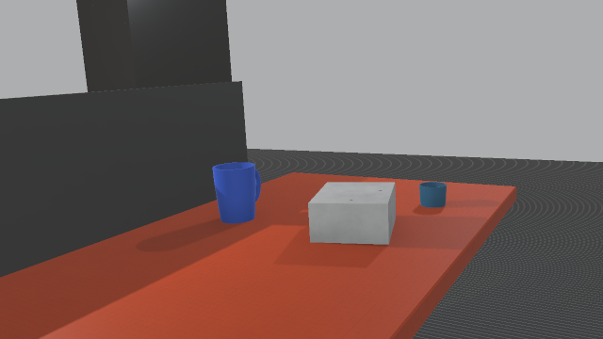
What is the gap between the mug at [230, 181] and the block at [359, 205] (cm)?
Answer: 12.5
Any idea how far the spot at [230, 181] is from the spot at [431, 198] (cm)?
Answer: 36.3
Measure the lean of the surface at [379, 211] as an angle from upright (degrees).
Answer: 0
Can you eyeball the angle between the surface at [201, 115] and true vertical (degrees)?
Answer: 0
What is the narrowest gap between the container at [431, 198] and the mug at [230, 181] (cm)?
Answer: 29.5
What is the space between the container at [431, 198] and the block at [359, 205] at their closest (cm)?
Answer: 8.4
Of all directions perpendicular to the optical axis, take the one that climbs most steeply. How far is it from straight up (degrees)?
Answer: 11
